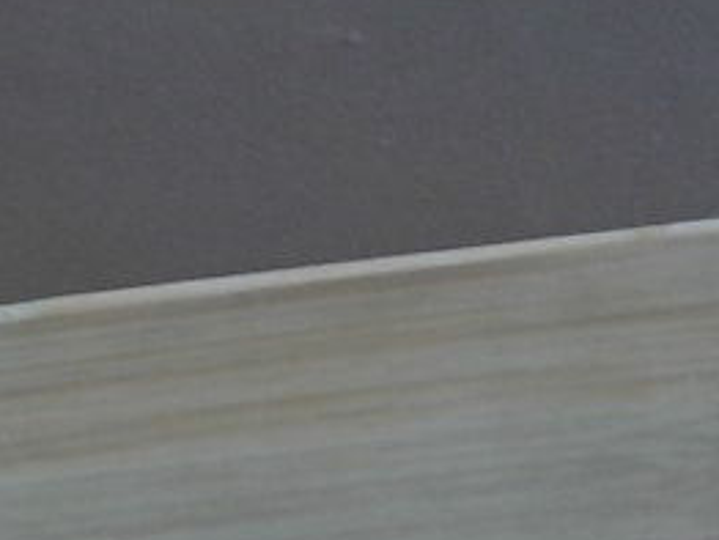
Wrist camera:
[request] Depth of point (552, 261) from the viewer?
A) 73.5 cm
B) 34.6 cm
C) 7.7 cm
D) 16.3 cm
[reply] D) 16.3 cm
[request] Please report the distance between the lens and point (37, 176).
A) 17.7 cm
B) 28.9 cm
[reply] A) 17.7 cm
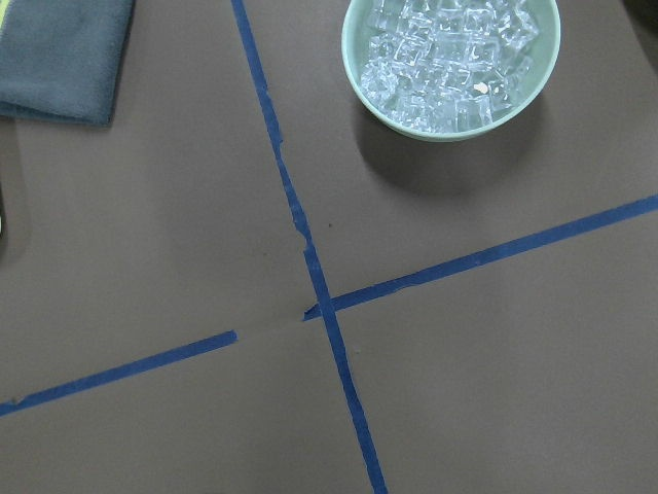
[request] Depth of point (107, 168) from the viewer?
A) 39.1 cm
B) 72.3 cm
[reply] A) 39.1 cm
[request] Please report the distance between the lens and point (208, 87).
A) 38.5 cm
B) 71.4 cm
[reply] A) 38.5 cm
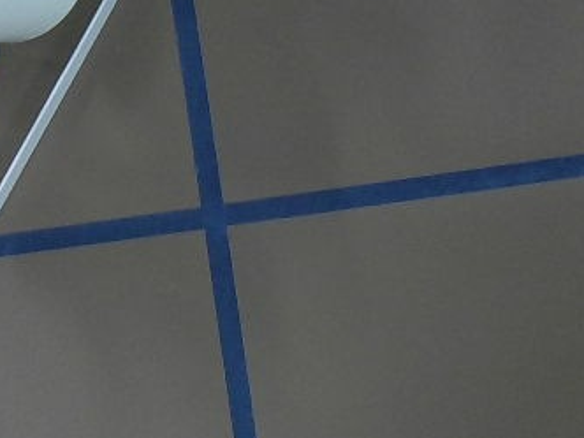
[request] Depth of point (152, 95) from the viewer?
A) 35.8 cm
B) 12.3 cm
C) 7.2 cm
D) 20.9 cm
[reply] A) 35.8 cm
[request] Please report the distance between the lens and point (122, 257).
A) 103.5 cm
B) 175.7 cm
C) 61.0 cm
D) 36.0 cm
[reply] D) 36.0 cm
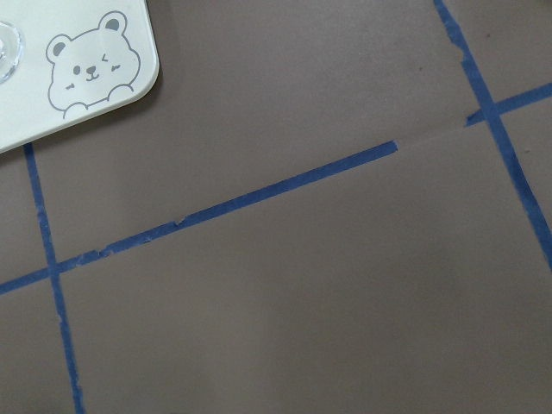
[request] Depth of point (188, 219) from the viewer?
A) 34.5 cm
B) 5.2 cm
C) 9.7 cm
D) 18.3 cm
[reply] A) 34.5 cm
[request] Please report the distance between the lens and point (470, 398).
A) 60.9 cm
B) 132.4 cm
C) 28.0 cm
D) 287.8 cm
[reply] C) 28.0 cm
